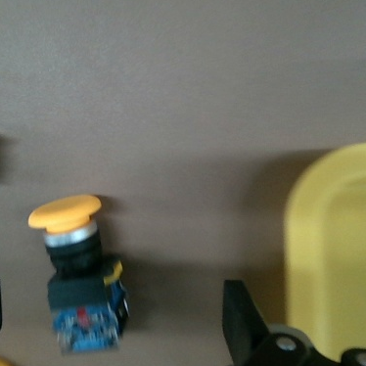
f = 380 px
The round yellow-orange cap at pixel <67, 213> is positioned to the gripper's left.
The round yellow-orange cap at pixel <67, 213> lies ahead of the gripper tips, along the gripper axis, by 34 mm.
